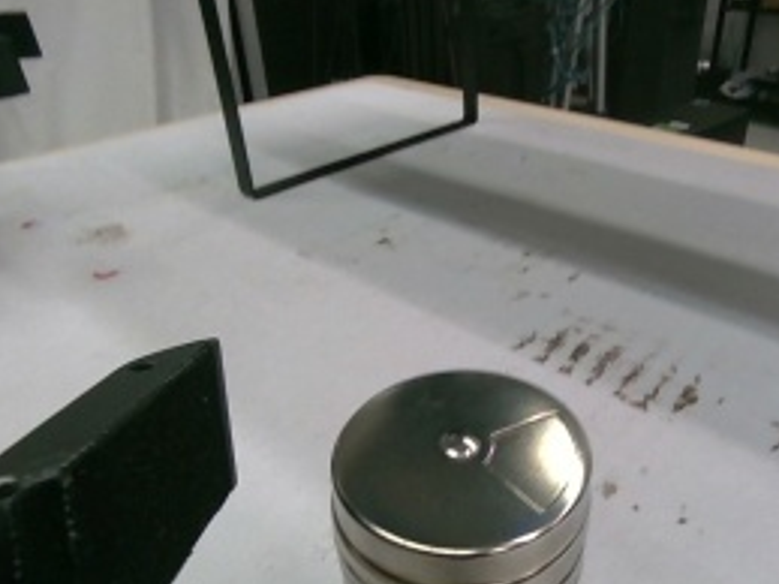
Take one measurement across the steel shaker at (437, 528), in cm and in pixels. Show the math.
True size ≈ 3.7 cm
Endpoints: (335, 528), (585, 528)
Apparent size = 585 − 335 = 250 px
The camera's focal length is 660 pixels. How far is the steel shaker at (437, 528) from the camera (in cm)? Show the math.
Depth = focal length × true size ÷ apparent size = 660 × 3.7 ÷ 250 = 9.8 cm
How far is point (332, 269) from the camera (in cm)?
31.9
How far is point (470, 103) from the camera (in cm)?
52.2
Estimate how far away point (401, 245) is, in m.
0.340
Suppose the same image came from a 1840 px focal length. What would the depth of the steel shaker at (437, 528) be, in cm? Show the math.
Depth = focal length × true size ÷ apparent size = 1840 × 3.7 ÷ 250 = 27.2 cm
